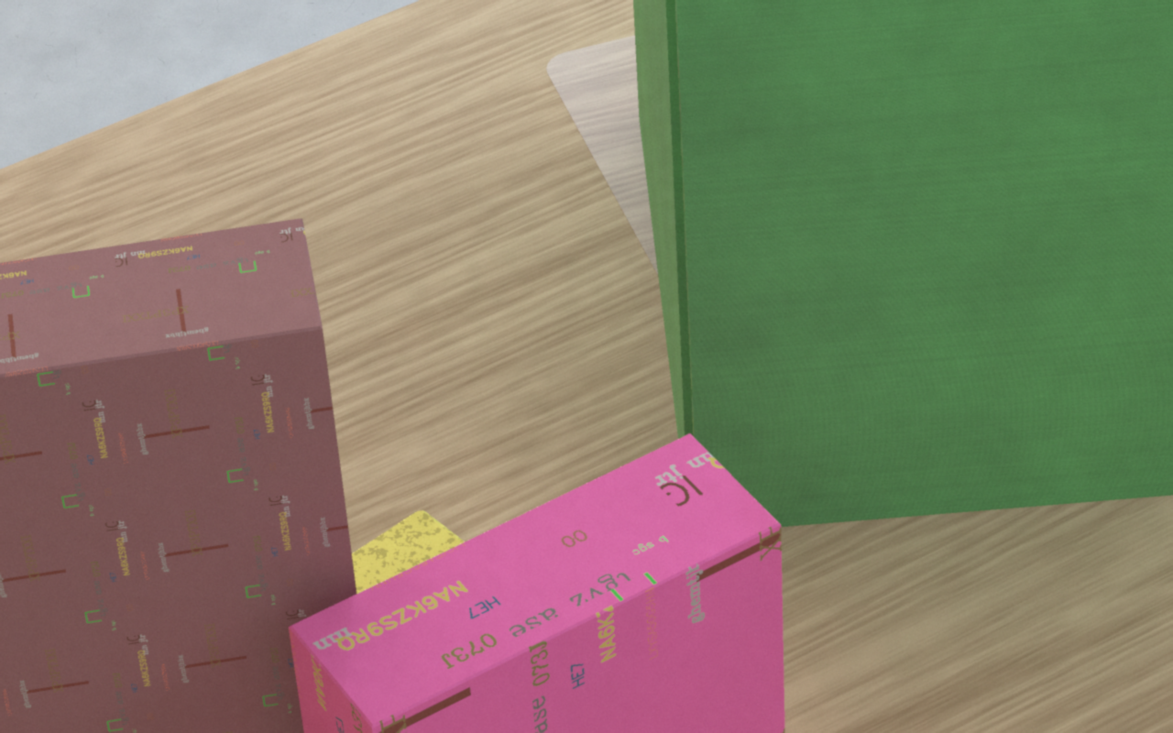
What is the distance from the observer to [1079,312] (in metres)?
1.48

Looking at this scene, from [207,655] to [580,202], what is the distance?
1.591 feet

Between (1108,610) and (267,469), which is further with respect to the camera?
(1108,610)

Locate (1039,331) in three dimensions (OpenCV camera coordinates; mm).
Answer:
(180, -14, 1487)

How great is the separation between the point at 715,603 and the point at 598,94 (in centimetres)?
53.6

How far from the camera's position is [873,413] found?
1.51m

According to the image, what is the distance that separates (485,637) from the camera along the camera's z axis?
124.2 centimetres

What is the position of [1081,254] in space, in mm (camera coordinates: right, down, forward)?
(194, -44, 1461)

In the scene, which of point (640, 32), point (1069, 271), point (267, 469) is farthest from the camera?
point (640, 32)

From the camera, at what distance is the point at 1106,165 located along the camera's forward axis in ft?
4.70

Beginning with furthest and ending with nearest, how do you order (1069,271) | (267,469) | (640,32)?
(640,32), (1069,271), (267,469)

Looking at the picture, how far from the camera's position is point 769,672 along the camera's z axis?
4.330 feet

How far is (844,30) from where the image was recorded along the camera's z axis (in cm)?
138.0

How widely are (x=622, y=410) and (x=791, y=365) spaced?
137mm

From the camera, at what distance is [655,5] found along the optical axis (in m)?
1.47

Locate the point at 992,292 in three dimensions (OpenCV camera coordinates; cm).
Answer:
(16.0, -2.9, 147.2)

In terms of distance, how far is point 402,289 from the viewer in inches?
65.95

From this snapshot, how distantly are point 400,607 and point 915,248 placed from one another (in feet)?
1.00

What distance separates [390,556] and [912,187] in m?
0.26

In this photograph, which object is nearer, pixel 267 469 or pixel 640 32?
pixel 267 469

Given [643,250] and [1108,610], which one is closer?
[1108,610]

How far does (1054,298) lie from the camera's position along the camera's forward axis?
1.48 meters

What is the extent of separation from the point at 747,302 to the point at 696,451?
17.4 cm
